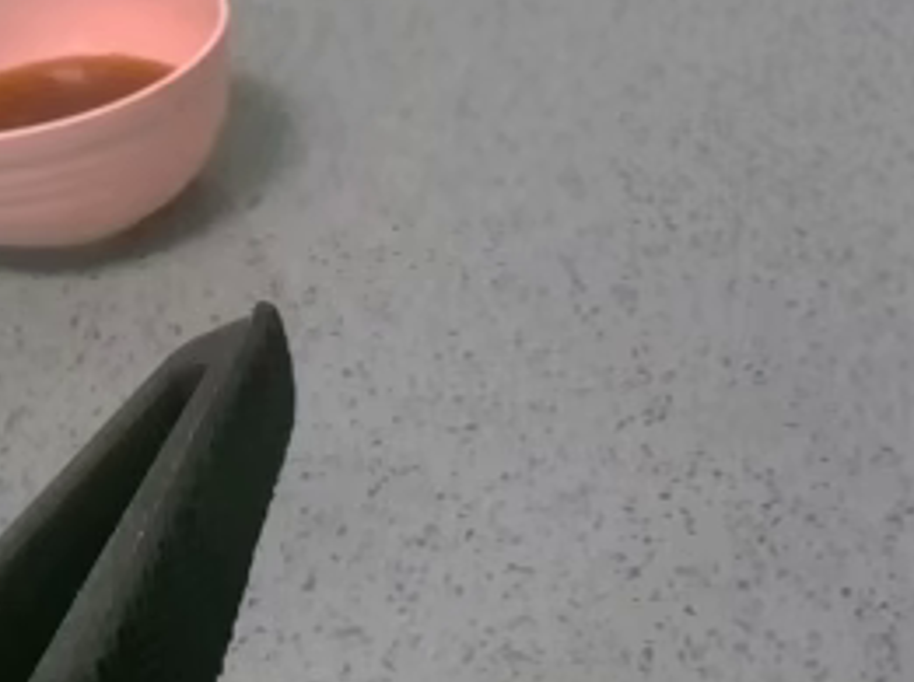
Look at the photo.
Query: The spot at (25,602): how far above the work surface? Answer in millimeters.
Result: 185
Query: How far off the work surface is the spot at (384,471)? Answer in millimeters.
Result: 0
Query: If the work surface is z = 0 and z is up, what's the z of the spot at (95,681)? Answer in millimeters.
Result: 187
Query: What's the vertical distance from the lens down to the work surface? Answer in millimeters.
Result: 255
